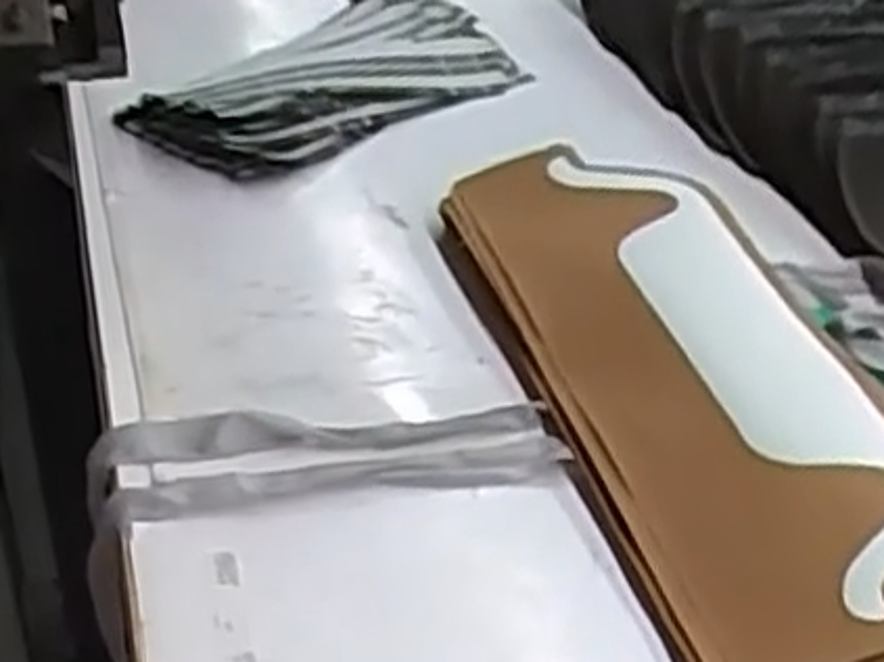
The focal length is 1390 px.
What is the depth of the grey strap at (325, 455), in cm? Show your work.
Endpoints: (87, 480), (545, 413)
Physical size ≈ 22.1 cm
Size in the image = √((545 - 87)² + (480 - 413)²) = 463 px
Distance from the camera = focal length · physical size / size in the image = 1390 · 22.1 / 463 = 66.3 cm
